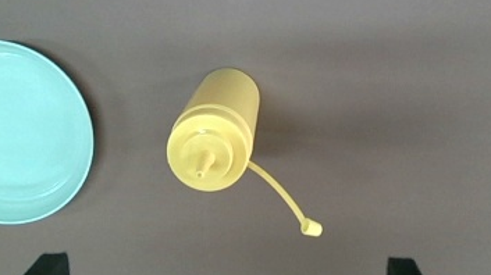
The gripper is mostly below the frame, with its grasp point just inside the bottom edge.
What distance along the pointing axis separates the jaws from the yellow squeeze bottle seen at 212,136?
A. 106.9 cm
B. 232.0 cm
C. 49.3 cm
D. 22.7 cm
D.
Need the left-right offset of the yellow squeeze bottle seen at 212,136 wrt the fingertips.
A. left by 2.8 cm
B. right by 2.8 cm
A.
